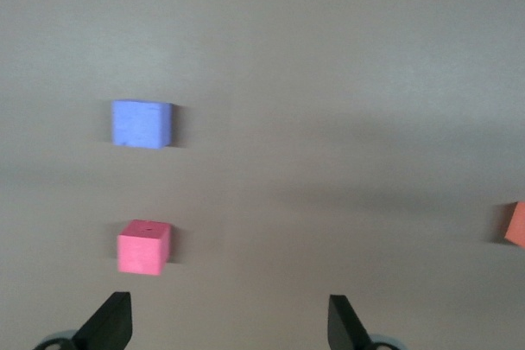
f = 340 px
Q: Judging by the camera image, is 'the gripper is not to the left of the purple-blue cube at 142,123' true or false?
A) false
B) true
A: B)
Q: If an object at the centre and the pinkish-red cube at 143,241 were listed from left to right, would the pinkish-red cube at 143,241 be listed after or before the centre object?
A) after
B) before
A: B)
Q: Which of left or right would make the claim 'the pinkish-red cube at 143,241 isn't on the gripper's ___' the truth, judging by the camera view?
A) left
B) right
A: B)
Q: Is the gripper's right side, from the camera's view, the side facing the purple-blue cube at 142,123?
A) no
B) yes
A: A)
